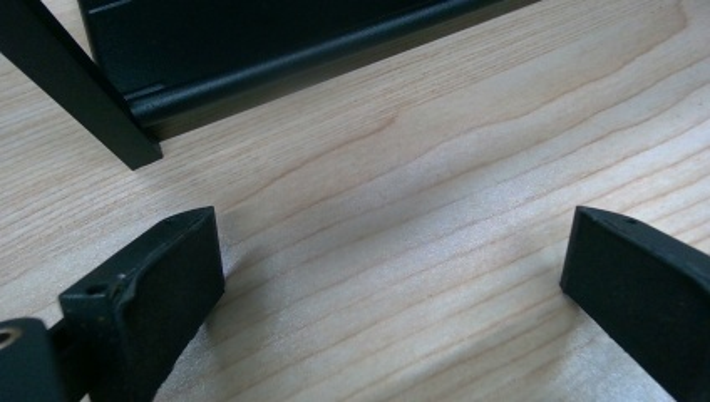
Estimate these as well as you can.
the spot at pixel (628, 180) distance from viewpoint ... 11 cm.
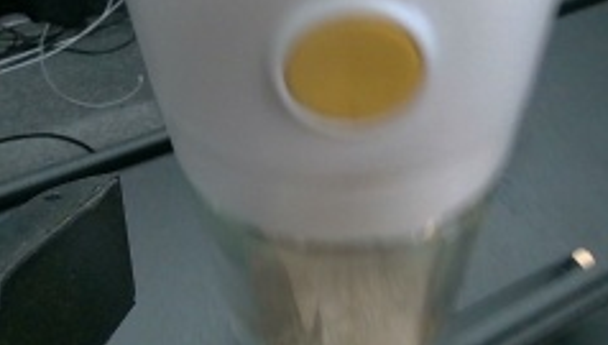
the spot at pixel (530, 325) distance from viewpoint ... 17 cm.
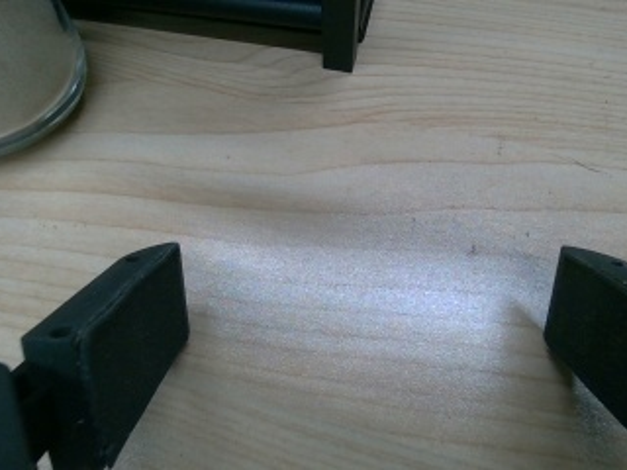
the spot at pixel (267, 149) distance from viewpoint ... 16 cm.
